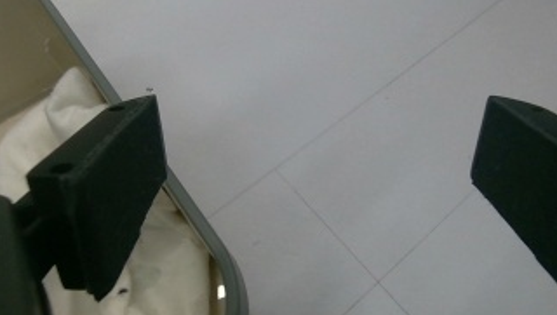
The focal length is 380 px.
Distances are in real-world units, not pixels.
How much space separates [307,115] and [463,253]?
13.0cm

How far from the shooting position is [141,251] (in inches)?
8.13

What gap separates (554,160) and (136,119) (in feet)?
0.287

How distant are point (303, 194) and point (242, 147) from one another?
0.053 meters

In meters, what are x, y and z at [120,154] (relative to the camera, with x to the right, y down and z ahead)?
(-0.033, -0.001, 0.080)

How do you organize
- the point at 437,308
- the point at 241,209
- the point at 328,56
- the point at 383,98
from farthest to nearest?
the point at 328,56, the point at 383,98, the point at 241,209, the point at 437,308

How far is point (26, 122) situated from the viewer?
187 millimetres

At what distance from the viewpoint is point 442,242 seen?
0.211 m

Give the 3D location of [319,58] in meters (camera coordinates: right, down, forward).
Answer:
(0.032, -0.076, 0.288)

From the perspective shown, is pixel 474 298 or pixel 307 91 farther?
pixel 307 91

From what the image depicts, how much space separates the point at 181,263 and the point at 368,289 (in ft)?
0.330

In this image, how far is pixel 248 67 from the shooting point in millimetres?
290

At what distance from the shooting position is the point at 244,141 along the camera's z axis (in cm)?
25.7

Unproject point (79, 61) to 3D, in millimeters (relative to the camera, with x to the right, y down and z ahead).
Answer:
(-100, -48, 193)

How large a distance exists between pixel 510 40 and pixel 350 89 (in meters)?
0.133

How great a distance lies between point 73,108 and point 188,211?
7.7 centimetres

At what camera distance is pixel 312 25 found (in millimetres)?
306

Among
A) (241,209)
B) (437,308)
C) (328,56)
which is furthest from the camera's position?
(328,56)

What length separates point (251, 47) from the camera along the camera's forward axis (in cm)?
30.0

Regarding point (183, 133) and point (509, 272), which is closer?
point (509, 272)

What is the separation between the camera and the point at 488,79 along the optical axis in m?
0.264

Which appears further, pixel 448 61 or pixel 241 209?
pixel 448 61

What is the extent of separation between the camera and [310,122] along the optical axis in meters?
0.259
